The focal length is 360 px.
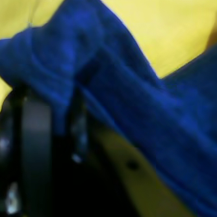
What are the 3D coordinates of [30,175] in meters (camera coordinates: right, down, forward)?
(-0.021, 0.018, 0.095)

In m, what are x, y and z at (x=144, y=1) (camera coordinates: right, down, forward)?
(0.015, -0.048, 0.166)

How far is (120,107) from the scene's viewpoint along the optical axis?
0.392 feet

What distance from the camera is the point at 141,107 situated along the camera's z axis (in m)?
0.118

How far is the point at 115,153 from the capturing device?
0.291ft

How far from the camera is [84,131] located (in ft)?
0.321

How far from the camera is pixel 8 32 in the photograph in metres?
0.183

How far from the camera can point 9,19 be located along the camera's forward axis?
184 mm

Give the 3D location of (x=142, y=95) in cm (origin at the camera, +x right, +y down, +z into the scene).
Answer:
(1.0, -0.4, 11.8)

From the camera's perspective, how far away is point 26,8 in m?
0.180

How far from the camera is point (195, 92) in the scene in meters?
0.143

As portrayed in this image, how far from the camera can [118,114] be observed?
12.0 cm
